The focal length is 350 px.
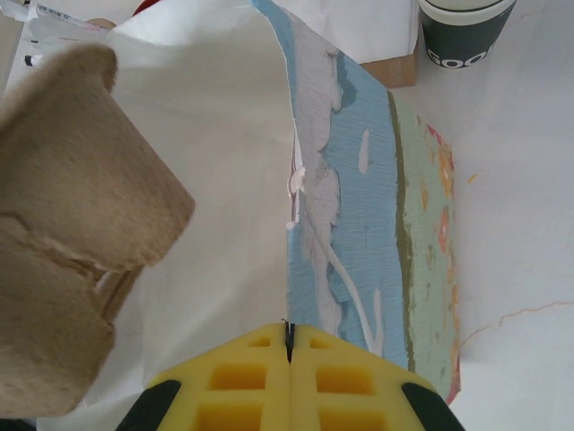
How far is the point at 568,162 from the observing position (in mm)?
320

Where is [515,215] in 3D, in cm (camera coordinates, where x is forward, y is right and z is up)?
(32.8, 21.6, 0.0)

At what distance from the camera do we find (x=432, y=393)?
0.198 feet

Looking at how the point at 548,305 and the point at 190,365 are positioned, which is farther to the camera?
the point at 548,305

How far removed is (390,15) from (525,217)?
239 mm

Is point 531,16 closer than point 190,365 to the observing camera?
No

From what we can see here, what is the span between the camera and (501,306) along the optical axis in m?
0.321

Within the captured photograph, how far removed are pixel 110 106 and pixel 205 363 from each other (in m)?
0.060

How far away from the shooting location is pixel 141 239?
89 millimetres

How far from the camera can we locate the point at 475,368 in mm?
321

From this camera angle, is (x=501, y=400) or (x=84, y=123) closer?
(x=84, y=123)

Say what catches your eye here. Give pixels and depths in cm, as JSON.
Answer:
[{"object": "paper bag", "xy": [359, 206], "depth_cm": 14.9}]

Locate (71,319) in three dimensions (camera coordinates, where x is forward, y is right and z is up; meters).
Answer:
(0.076, -0.046, -0.022)

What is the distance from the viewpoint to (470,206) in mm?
343

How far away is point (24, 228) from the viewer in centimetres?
6.9

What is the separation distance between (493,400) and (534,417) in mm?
31

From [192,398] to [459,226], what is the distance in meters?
0.341

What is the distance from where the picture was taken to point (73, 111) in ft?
0.237
